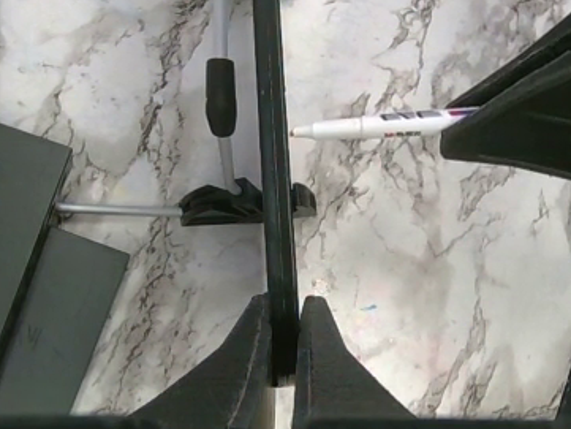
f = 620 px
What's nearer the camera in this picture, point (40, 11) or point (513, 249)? point (40, 11)
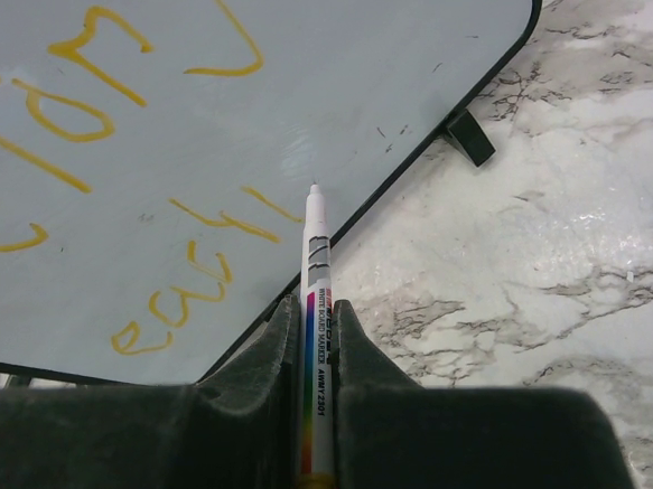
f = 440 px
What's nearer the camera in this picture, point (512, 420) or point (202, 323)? point (512, 420)
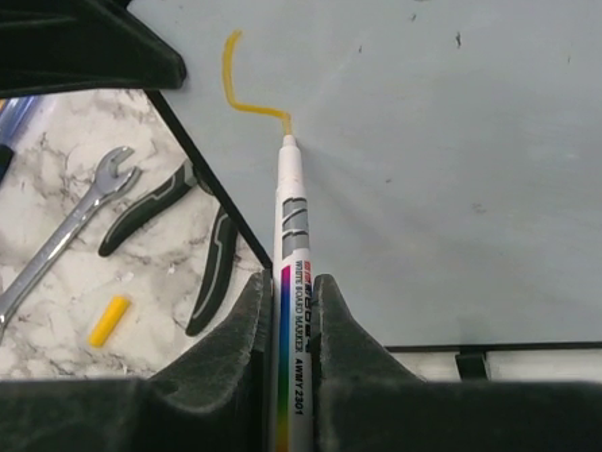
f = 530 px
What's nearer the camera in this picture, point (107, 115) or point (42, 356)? point (42, 356)
